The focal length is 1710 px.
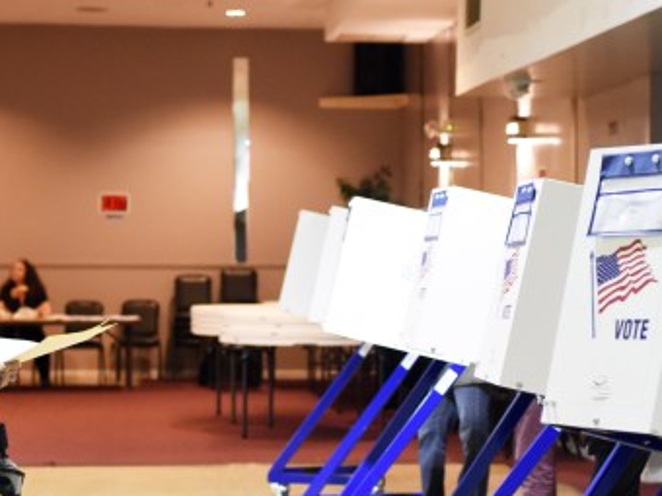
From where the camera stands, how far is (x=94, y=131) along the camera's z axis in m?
17.4

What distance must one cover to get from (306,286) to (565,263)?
17.0 ft

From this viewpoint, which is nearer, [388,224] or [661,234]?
[661,234]

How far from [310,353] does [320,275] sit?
796cm

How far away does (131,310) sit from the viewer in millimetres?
16886

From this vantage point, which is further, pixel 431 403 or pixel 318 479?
pixel 318 479

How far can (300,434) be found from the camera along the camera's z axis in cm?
876

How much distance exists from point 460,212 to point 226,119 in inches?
459

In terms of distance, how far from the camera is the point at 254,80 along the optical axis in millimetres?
17581

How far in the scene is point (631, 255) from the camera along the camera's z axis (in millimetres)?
3398

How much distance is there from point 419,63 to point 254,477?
7.55 meters

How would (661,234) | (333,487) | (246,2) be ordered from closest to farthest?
(661,234) → (333,487) → (246,2)

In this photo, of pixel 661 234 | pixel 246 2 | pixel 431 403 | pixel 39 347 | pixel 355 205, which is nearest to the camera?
pixel 661 234

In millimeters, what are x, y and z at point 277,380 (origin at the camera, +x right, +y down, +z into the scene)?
(-527, 1302, 16782)

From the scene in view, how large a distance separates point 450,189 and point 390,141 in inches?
460

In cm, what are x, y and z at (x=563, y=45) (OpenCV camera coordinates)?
(109, -95, 806)

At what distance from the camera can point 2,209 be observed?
17251 millimetres

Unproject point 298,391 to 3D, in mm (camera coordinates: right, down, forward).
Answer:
(-294, 1319, 15608)

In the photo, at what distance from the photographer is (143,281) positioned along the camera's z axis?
17364 mm

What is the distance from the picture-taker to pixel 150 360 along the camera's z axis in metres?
17.3

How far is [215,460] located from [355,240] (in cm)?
355

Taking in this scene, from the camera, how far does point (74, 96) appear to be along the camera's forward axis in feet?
57.1

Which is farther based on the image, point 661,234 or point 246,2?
point 246,2
